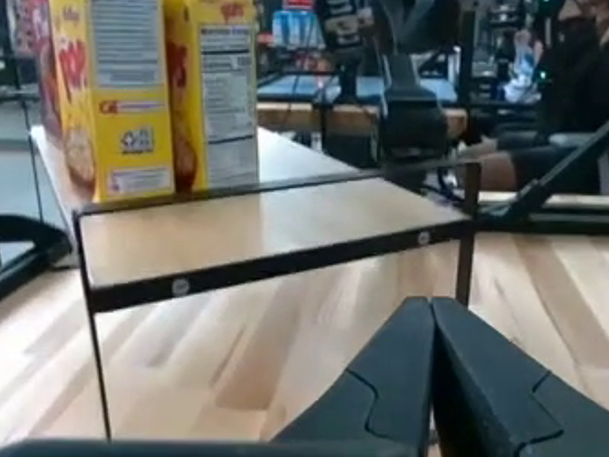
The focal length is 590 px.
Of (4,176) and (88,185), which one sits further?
(4,176)

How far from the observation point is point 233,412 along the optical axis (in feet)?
1.342

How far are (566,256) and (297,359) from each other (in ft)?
1.173

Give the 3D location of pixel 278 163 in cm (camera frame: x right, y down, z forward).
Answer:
(-1.8, -4.9, 45.1)

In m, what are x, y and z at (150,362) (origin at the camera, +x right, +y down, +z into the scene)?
(-0.115, 0.102, 0.470)

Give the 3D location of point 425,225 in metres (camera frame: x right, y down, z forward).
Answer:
(0.066, -0.002, 0.317)

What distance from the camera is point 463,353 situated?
0.079 meters

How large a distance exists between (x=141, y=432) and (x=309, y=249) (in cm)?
19.1

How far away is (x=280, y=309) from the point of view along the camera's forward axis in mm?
546

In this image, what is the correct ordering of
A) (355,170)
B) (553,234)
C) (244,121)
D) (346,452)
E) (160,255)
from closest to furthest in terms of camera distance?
(346,452), (160,255), (244,121), (355,170), (553,234)

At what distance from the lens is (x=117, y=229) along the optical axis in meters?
0.314

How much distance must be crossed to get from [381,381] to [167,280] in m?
0.201

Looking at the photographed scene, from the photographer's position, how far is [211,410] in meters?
0.413

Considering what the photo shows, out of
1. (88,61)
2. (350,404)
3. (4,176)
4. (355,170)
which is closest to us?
(350,404)

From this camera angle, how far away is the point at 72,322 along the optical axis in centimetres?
53.4

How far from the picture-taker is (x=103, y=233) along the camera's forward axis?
1.011 ft

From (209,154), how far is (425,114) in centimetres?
39.1

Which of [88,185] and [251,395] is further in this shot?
[251,395]

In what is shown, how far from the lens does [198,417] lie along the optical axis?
0.405 m

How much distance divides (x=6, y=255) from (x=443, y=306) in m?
0.653

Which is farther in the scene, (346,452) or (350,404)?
(350,404)

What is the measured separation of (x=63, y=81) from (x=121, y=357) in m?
0.212

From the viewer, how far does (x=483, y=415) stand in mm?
67
